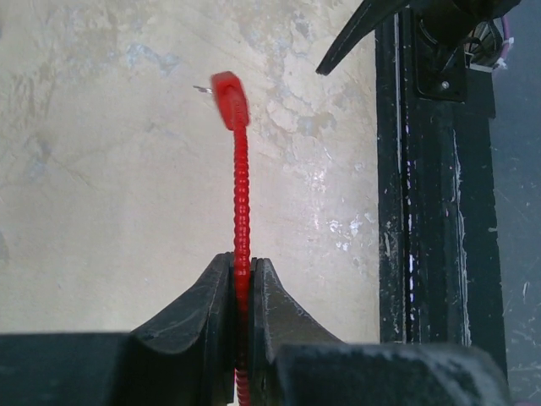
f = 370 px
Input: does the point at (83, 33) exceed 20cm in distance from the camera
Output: yes
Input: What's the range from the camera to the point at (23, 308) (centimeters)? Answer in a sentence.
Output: The z-distance from the camera to the point at (23, 308) is 31.7cm.
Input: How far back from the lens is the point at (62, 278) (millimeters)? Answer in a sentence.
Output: Relative to the camera, the point at (62, 278) sits at a depth of 329mm.
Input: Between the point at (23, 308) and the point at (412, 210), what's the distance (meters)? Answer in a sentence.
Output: The point at (412, 210) lies at a distance from the point at (23, 308) of about 0.404m.
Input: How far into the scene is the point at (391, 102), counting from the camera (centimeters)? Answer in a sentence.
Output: The camera is separated from the point at (391, 102) by 44.8cm.
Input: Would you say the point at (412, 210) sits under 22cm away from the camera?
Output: no
